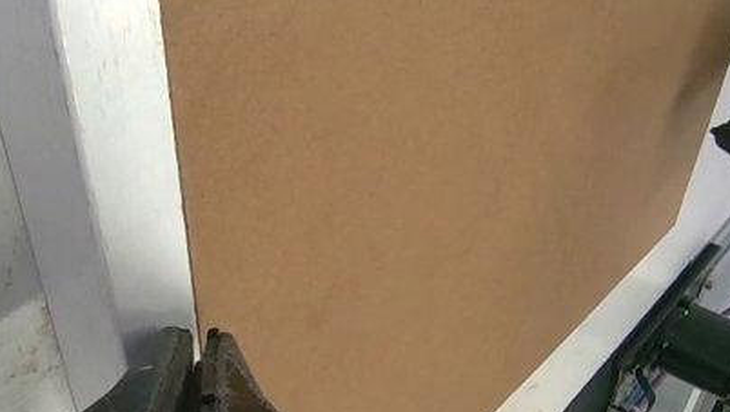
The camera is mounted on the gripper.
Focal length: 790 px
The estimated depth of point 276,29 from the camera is fourteen centimetres.
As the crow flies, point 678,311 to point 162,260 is sixty-two centimetres.
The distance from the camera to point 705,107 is thirty-nine centimetres.
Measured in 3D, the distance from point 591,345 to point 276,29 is forty-five centimetres.
